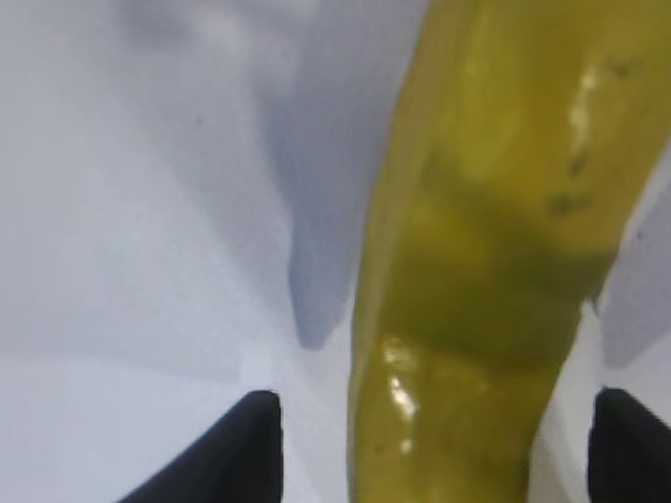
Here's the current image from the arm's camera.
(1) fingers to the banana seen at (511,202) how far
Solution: roughly 0.061 m
